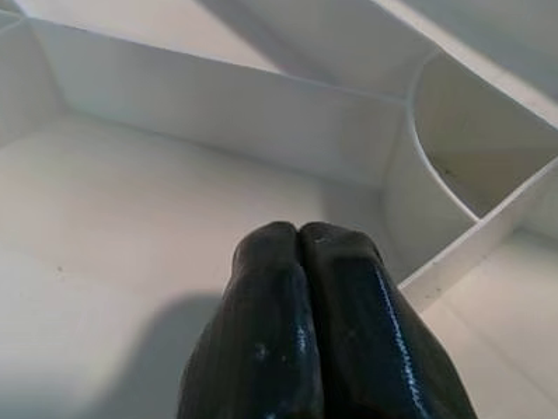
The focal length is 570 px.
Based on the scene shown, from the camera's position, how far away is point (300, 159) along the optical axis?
0.140 metres

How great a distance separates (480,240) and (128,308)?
74 millimetres

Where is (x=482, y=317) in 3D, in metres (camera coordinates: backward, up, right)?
(-0.119, -0.022, 0.041)

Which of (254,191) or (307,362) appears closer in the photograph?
(307,362)

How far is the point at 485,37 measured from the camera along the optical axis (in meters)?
0.160

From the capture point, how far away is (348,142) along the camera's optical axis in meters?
0.132

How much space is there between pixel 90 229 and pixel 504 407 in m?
0.094

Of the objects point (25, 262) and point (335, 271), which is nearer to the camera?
point (335, 271)

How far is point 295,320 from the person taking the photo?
6.7 centimetres

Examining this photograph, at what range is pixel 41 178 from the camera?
13.8 cm

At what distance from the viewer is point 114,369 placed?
0.360ft

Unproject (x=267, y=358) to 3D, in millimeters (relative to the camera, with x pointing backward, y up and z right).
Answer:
(-66, -17, -1)

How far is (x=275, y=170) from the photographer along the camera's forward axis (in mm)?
141

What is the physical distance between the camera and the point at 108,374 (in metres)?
0.109

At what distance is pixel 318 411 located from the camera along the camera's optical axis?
74mm

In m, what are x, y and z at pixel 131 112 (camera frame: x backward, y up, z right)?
(-0.144, 0.025, -0.038)

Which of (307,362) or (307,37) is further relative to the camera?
(307,37)

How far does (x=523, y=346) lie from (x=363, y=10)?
0.086 meters

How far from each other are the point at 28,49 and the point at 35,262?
0.164 ft

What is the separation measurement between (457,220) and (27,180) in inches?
3.95
